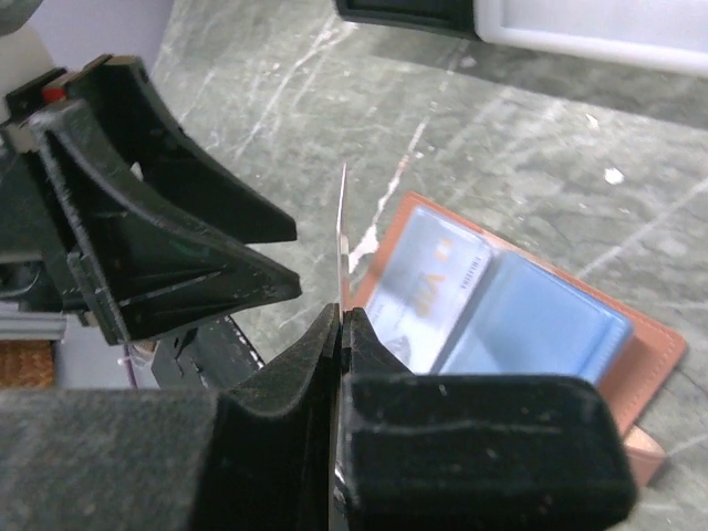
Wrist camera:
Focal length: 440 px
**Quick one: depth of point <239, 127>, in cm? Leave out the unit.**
42.2

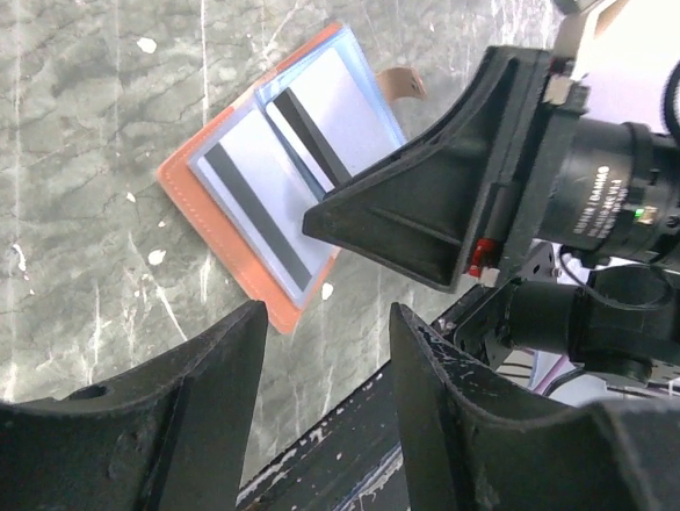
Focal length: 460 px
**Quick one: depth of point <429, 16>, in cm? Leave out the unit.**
34.0

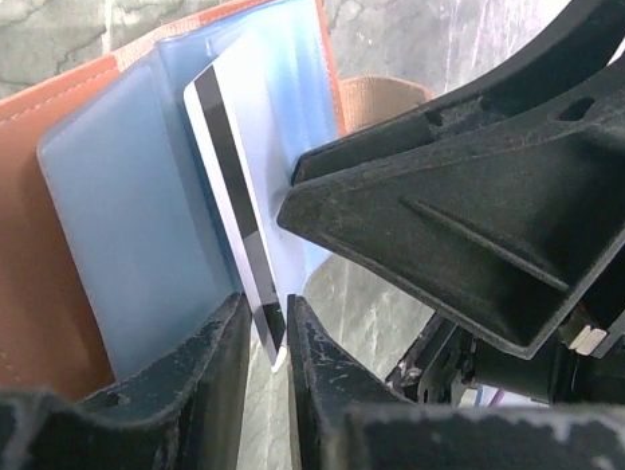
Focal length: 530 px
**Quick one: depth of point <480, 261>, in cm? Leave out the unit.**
14.8

